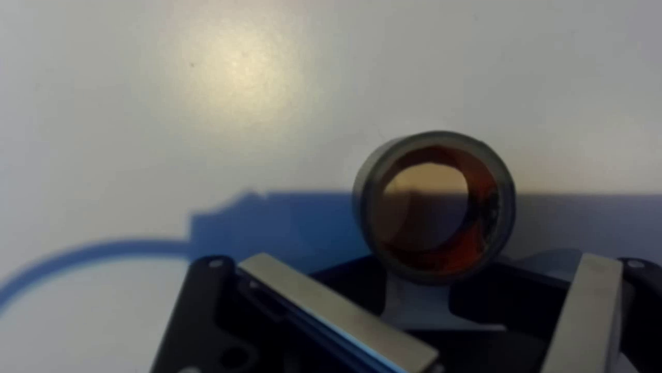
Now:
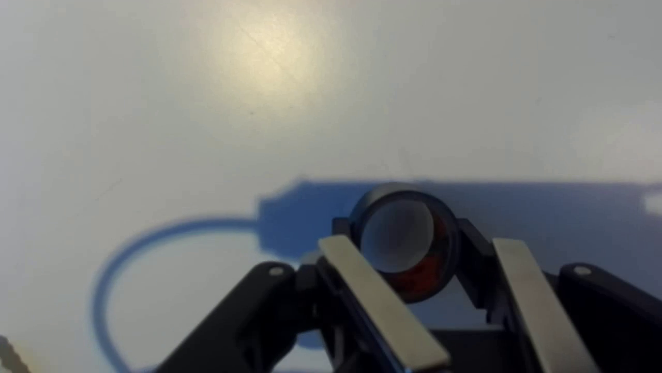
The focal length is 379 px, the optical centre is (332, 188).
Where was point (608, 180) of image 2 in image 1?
out of view
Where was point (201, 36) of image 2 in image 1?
out of view
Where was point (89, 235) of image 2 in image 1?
out of view
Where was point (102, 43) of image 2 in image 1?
out of view
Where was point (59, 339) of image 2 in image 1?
out of view
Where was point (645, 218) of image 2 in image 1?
out of view
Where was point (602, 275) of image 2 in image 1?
on the gripper
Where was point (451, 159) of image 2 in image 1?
[464, 115]
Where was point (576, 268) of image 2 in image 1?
on the gripper
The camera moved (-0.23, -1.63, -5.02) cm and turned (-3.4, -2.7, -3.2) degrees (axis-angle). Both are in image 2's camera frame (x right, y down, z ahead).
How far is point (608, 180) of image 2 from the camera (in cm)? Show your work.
Same point in image 1: out of view, so can't triangulate
Depth by eye ≈ 17.6 cm
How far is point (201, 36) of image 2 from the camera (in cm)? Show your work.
Same point in image 1: out of view, so can't triangulate
Depth by eye ≈ 17.3 cm
